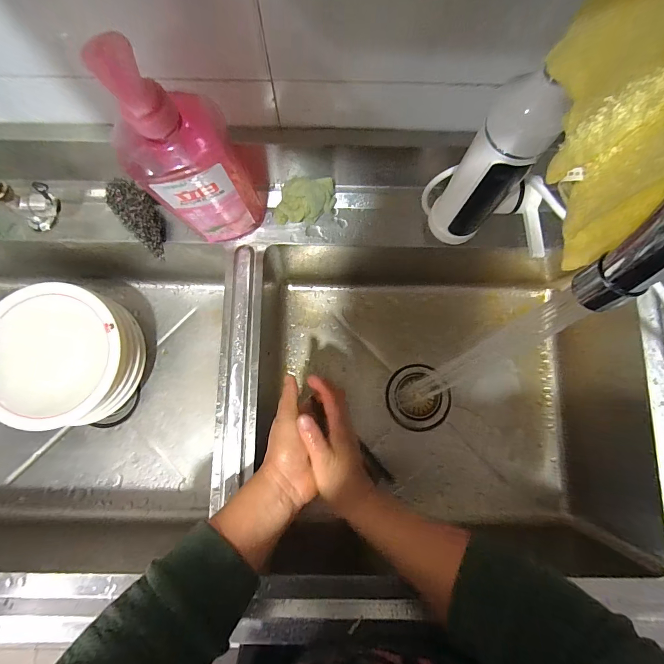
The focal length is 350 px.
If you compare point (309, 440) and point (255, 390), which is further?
point (255, 390)

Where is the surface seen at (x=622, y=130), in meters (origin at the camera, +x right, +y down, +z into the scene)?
(0.123, -0.085, 0.149)

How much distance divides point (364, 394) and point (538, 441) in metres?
0.313

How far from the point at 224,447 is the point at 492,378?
0.470m

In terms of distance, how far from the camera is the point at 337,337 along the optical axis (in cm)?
63.6

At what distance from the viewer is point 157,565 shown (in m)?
0.309

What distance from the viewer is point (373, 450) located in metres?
0.599

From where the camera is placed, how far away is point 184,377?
625 mm

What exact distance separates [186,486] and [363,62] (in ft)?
2.182

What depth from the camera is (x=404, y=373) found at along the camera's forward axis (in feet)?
2.070

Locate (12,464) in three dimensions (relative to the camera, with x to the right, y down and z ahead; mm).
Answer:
(-546, 227, 599)

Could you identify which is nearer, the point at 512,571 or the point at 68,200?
the point at 512,571

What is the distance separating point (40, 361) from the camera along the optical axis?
0.554 meters

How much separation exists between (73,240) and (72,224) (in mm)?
23

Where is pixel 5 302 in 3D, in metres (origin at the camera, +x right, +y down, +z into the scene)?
(-0.484, -0.044, 0.520)

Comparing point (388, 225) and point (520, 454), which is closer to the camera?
point (388, 225)

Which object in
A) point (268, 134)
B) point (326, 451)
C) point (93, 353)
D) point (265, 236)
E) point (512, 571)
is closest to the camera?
point (512, 571)

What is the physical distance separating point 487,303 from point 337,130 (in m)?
0.405

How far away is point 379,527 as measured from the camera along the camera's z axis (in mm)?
375

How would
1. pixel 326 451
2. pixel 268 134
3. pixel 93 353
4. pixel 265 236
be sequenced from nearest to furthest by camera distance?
pixel 326 451
pixel 268 134
pixel 265 236
pixel 93 353

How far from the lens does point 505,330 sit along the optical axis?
0.642 meters

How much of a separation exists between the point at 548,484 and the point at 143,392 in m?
0.718

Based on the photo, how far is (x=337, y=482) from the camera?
1.252 ft
